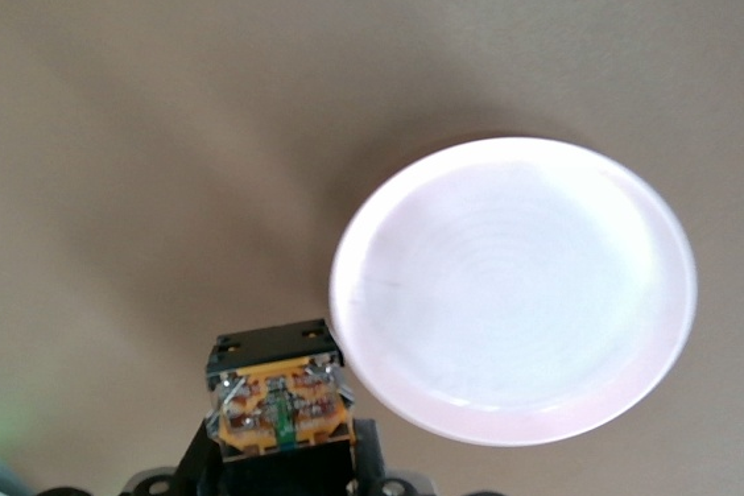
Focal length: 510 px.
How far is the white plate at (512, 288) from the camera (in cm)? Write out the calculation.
Actual size ≈ 18.5 cm
Edge pixels: (330, 291), (695, 291)
Size in pixels = 695 - 330 = 365 px
Distance from the camera = focal length · actual size / size in pixels = 510 · 18.5 / 365 = 25.8 cm
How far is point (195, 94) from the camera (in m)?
0.286
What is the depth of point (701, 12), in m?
0.220
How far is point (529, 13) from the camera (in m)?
0.234
